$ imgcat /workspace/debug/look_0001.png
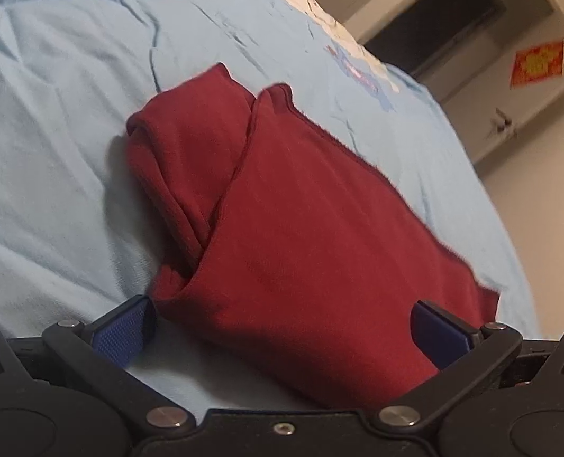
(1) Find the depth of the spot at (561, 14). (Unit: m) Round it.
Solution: Looks like 2.1 m.
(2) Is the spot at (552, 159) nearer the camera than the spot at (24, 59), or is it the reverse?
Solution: the spot at (24, 59)
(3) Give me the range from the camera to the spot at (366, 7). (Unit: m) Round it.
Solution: Estimated at 2.5 m.
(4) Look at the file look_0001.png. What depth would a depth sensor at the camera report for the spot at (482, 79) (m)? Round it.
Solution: Estimated at 2.6 m.
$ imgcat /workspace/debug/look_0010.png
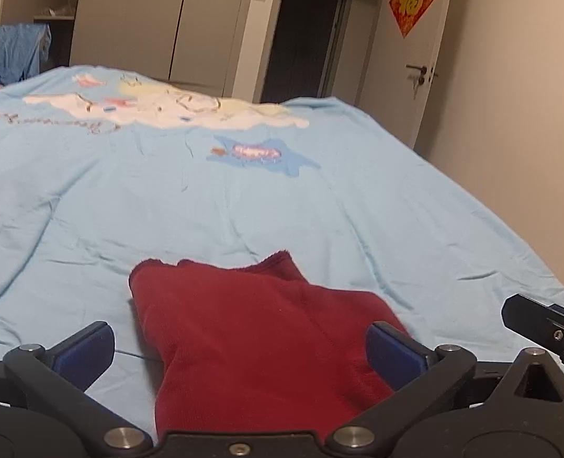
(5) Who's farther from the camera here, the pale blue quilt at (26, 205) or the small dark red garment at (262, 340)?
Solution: The pale blue quilt lies farther out.
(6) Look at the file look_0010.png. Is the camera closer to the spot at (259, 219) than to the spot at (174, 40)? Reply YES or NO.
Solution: YES
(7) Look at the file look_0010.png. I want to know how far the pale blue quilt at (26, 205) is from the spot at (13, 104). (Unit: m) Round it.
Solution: 0.7 m or so.
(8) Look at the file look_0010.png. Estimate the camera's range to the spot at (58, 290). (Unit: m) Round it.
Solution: Around 0.3 m.
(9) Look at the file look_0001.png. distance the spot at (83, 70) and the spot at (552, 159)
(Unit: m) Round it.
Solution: They're about 2.7 m apart.
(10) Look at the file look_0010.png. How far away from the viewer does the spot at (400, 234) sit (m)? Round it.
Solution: The depth is 0.7 m.
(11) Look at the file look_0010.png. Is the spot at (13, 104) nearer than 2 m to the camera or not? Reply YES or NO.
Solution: YES
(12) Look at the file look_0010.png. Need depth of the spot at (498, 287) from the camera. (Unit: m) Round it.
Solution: Estimated at 0.5 m.
